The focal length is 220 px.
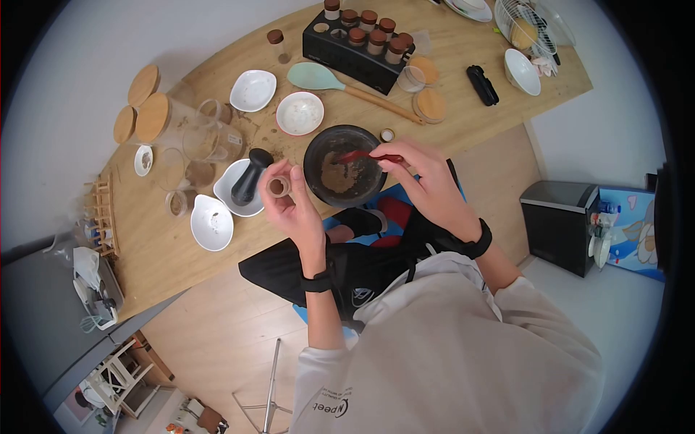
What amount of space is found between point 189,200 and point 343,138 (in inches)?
14.06

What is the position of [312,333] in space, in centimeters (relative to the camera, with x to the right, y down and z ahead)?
(-3.3, 20.4, 36.0)

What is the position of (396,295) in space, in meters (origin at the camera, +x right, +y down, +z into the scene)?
(0.127, 0.148, 0.402)

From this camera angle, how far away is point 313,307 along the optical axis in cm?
35.0

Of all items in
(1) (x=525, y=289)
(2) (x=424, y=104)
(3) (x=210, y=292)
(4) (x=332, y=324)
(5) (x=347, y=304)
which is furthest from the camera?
(3) (x=210, y=292)

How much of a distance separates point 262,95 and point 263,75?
46 millimetres

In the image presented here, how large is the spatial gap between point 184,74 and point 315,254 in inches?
22.60

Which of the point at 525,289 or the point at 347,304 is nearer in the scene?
the point at 525,289

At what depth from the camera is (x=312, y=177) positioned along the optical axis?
0.35 meters

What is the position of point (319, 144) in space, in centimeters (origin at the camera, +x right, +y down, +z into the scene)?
(-2.0, -12.2, 34.9)

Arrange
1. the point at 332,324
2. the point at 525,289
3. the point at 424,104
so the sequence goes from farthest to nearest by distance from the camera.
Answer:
the point at 424,104
the point at 332,324
the point at 525,289

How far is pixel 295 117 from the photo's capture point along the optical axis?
16.42 inches

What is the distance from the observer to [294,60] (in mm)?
399

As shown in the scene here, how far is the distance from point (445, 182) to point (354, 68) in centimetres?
30.3

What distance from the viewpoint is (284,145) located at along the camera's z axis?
432 millimetres

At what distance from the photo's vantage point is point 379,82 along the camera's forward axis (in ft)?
1.26

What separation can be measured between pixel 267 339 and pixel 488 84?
172.2 cm

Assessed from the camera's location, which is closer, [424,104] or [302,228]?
[302,228]

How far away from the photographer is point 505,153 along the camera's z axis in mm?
993

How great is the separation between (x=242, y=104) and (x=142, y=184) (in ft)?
1.19

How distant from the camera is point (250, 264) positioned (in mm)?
624

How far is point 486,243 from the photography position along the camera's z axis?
25.9 cm
